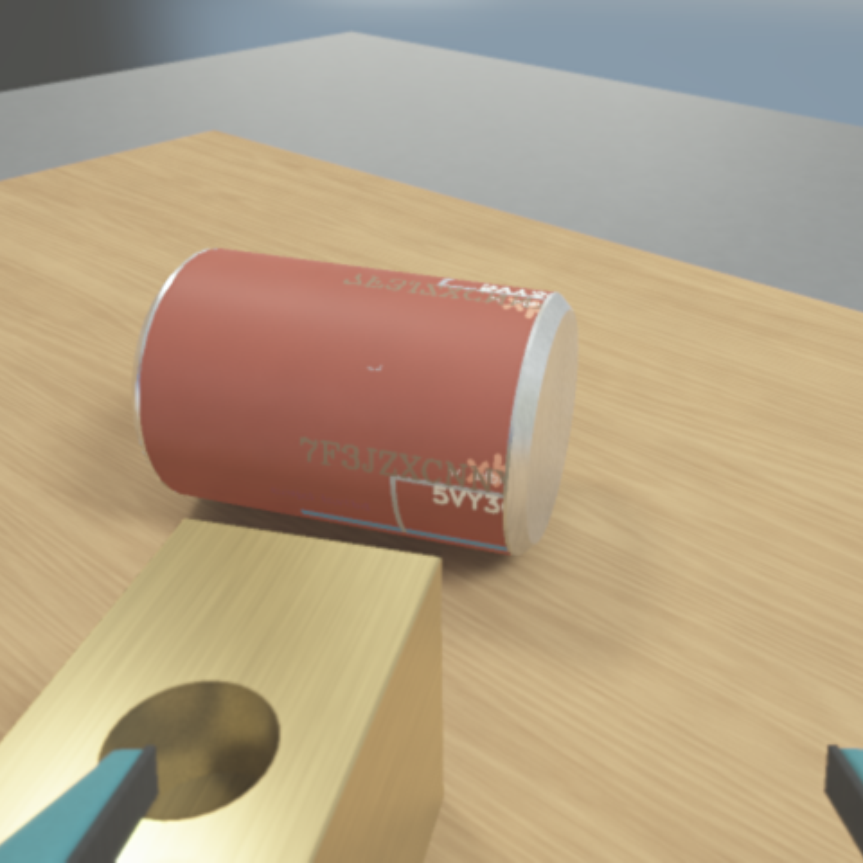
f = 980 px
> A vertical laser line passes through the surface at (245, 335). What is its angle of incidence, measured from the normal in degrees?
42 degrees
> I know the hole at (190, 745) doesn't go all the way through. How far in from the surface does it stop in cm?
2.1 cm
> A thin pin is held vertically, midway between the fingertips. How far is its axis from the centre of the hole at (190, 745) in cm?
4.5 cm
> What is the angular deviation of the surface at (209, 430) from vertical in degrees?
8 degrees
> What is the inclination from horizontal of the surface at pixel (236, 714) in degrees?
90 degrees
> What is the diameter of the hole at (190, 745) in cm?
2.5 cm
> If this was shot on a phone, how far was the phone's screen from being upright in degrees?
32 degrees
